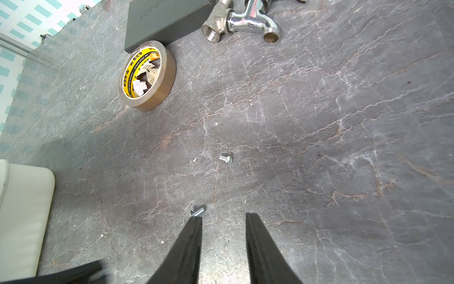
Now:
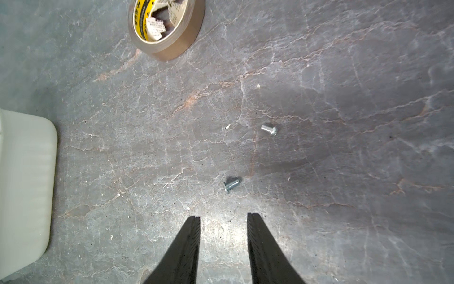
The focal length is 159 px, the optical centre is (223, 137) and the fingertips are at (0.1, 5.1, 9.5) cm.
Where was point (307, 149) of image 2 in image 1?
[257, 172]
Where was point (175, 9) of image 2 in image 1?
[153, 73]
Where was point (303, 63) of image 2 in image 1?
[248, 102]
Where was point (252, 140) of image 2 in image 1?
[213, 169]
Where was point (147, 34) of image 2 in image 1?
[134, 92]
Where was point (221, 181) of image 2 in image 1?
[190, 211]
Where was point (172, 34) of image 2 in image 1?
[150, 90]
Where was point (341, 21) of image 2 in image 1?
[270, 70]
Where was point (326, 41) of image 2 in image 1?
[262, 85]
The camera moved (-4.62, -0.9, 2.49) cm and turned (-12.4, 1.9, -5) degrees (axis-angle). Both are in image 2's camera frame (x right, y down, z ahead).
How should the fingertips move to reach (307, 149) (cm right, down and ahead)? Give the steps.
Match in image 1: (257, 172)
Lens distortion: small
With the camera's turn undone = (257, 172) rotated by (12.4, -1.9, 5) degrees = (249, 139)
Parallax in x = 249 - 307 = -58 px
Pixels from centre = 249 - 223 = 26 px
Depth = (focal length · move right - pixels from centre · move ahead) / parallax = (159 · (-4.62) - 26 · 2.49) / (-58) = (-734.58 - 64.74) / (-58) = -799.32 / (-58) = 13.8 cm
Right of the camera = (x - centre x) · depth / focal length = (307 - 223) · 13.8 / 159 = 7.3 cm
Down from the camera = (y - centre y) · depth / focal length = (149 - 137) · 13.8 / 159 = 1.0 cm
From the fingertips = (right, down, depth) - fingertips = (7.3, 1.0, 13.8) - (0.1, 5.1, 9.5) = (7.2, -4.1, 4.3) cm
Between the fingers? no
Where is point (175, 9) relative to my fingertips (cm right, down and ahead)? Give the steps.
Match in image 1: (153, 73)
Lens distortion: small
With the camera's turn undone = (153, 73) rotated by (12.4, -1.9, 5) degrees = (145, 20)
Parallax in x = 145 - 175 = -30 px
Pixels from centre = 145 - 223 = -78 px
Depth = (focal length · move right - pixels from centre · move ahead) / parallax = (159 · (-4.62) - (-78) · 2.49) / (-30) = (-734.58 - (-194.22)) / (-30) = -540.36 / (-30) = 18.0 cm
Right of the camera ≈ -5.4 cm
Down from the camera ≈ -13.4 cm
From the fingertips = (right, down, depth) - fingertips = (-5.4, -13.4, 18.0) - (0.1, 5.1, 9.5) = (-5.5, -18.5, 8.5) cm
Between the fingers? no
